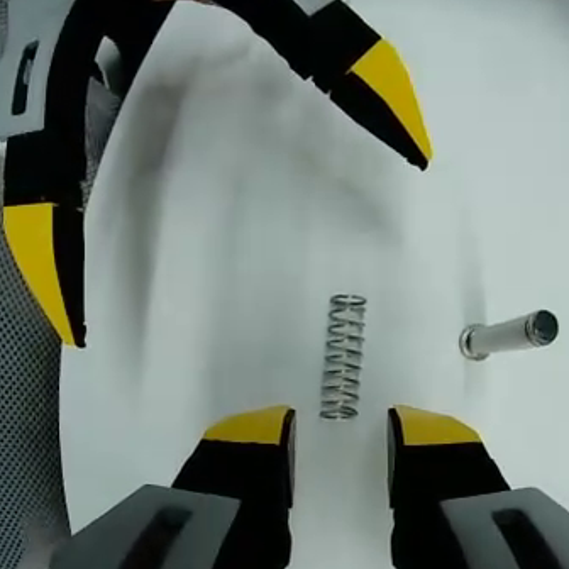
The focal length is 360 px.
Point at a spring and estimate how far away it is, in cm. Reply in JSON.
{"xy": [342, 363], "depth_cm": 14.3}
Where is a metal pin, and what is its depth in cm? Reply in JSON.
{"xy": [535, 329], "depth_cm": 9.1}
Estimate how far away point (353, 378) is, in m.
0.141
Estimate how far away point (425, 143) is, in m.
0.119
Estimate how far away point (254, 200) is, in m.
0.169
